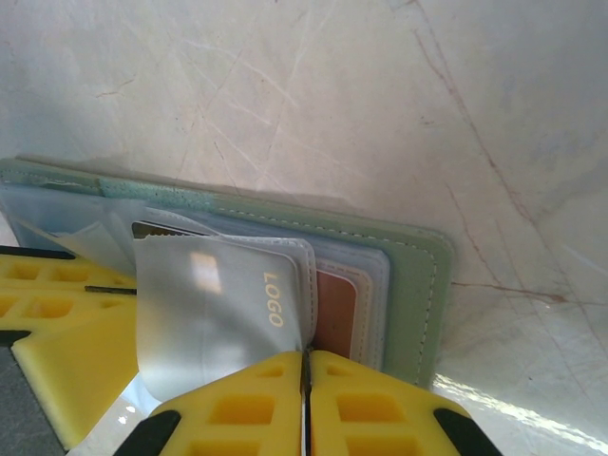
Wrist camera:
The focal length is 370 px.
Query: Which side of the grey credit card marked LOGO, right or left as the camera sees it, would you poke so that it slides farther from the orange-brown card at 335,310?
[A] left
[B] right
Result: B
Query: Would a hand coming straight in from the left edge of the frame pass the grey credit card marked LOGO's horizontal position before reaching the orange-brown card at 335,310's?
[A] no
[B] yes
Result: B
